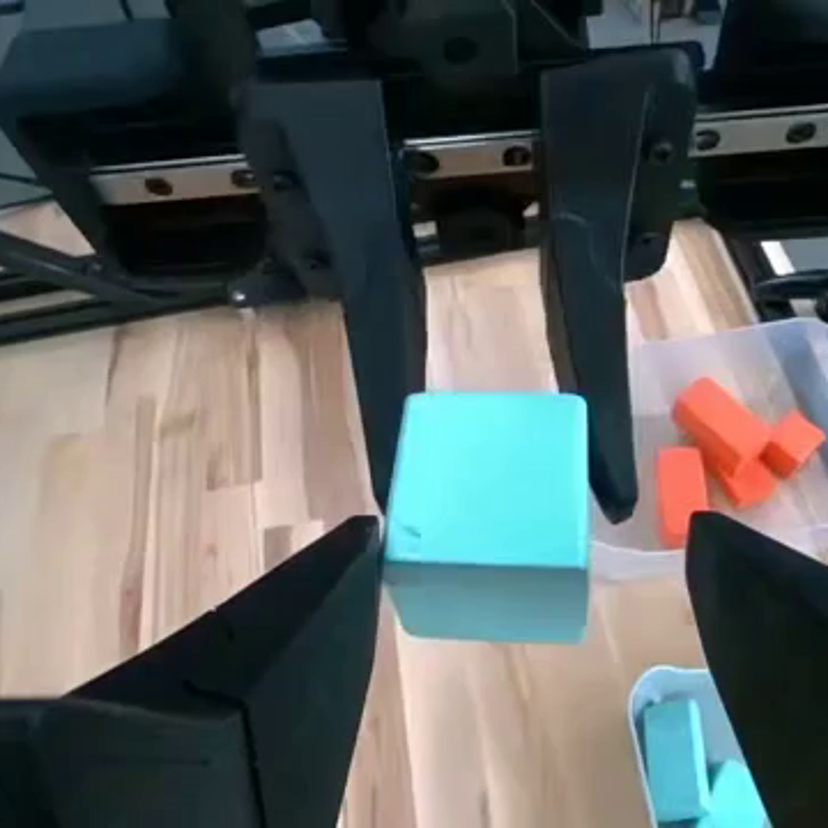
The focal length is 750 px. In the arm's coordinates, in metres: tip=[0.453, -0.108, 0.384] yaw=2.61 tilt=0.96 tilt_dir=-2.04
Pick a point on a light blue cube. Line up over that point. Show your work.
Light blue cube: at (488, 541)
Going straight down, the gripper lands at: (543, 543)
Error right in the image ≈ -0.008 m
Error up in the image ≈ 0.000 m
Image right, in the arm's axes = (cos(yaw), sin(yaw)) = (cos(2.61), sin(2.61)) = (-0.862, 0.507)
Image up, in the arm's axes = (-sin(yaw), cos(yaw)) = (-0.507, -0.862)
Move = error right * image right + error up * image up = -0.008 * (-0.862, 0.507) + 0.000 * (-0.507, -0.862) = (0.007, -0.004) m
Goal = tip + move = (0.453, -0.108) + (0.007, -0.004) = (0.460, -0.112) m
Length of the move = sqrt(0.007^2 + (-0.004)^2) = 0.008 m
Lined up already (within 0.02 m)? 0.008 < 0.02, so yes
